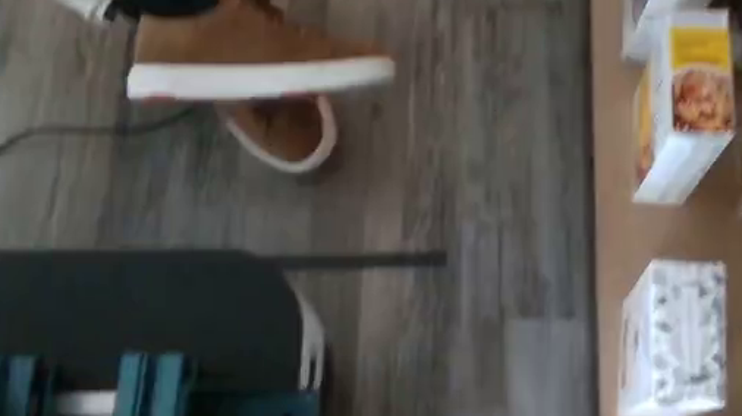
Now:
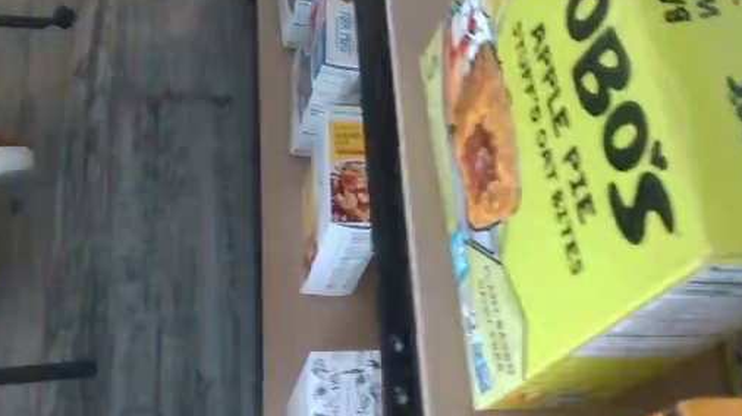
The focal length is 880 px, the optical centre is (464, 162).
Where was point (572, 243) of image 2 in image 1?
out of view
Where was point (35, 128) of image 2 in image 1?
[391, 37]
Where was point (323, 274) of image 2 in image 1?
[657, 183]
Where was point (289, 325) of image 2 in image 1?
[622, 231]
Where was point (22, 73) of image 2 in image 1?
out of view
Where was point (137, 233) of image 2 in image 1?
[478, 136]
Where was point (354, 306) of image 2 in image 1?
[685, 216]
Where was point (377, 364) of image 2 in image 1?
[720, 279]
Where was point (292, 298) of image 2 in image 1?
[623, 204]
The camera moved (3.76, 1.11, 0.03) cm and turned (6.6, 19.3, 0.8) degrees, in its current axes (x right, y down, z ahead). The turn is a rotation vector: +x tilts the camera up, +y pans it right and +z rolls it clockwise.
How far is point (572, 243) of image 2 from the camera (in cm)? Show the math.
Match in image 1: out of view, so can't triangulate
Depth ≈ 25.5 cm
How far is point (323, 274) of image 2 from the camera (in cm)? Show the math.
Match in image 1: (657, 183)
Lens distortion: small
Without the rotation = (657, 183) rotated by (-6.6, -19.3, -0.8) degrees = (358, 284)
Shift in x = 358 - 323 = 35 px
Pixels from centre = 358 - 464 = -106 px
Depth = (focal length · move right - pixels from centre · move ahead) / shift = (880 · 3.76 - (-106) · 0.03) / 35 = (3308.8 - (-3.18)) / 35 = 3311.98 / 35 = 94.6 cm
